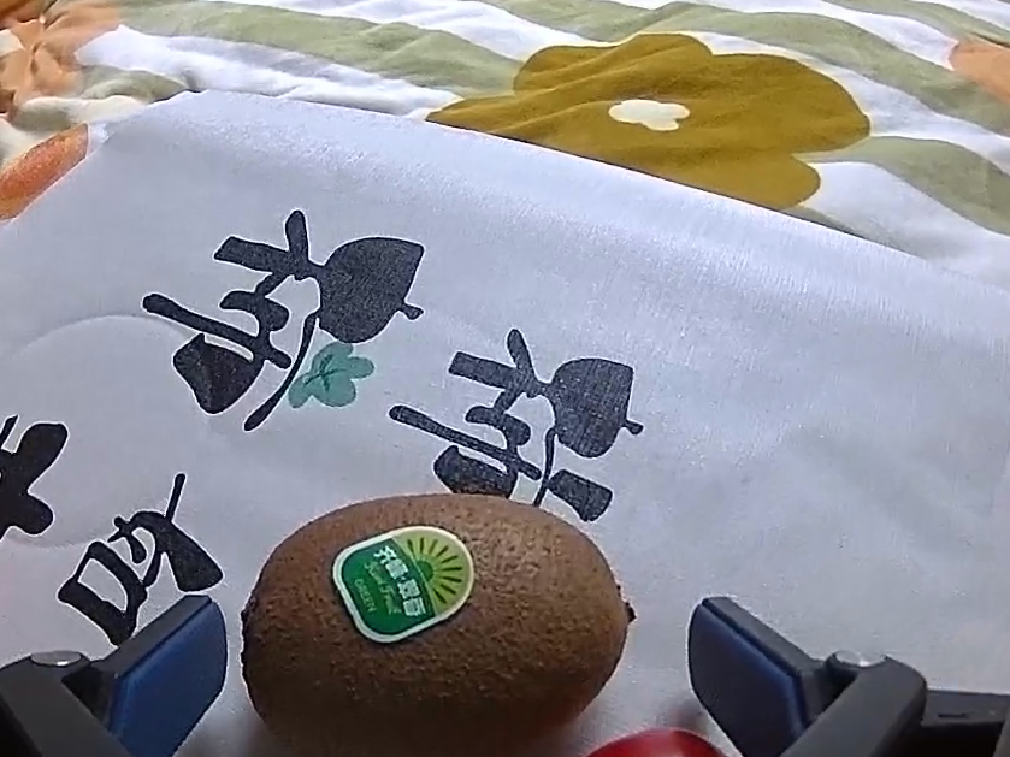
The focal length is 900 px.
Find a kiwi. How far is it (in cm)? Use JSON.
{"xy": [461, 692], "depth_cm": 12.8}
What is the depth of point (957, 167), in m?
0.514
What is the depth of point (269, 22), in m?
0.708
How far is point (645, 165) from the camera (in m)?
0.525
